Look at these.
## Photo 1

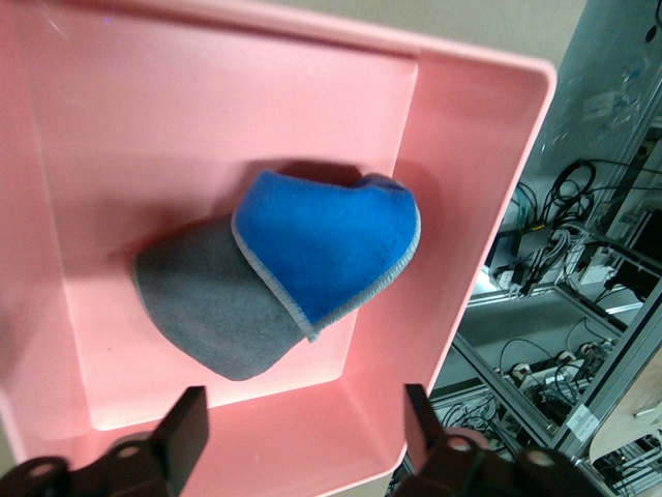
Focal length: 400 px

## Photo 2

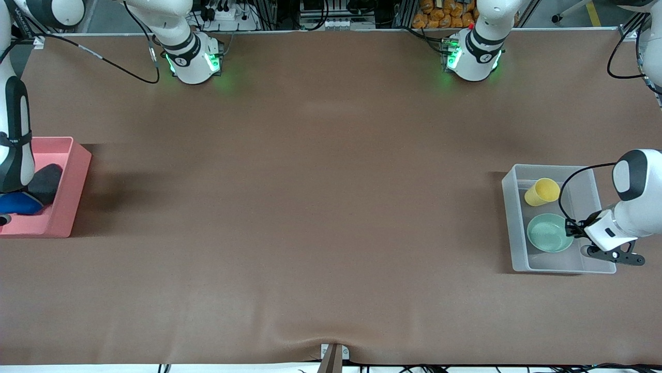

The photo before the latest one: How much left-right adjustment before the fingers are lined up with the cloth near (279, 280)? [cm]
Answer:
left 1.9
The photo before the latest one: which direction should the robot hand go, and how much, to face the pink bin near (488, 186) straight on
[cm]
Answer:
right 9.9, up 8.8
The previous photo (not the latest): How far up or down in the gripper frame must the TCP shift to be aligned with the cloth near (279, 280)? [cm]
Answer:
up 3.6
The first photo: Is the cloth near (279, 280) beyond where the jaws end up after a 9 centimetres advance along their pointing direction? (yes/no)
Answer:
No
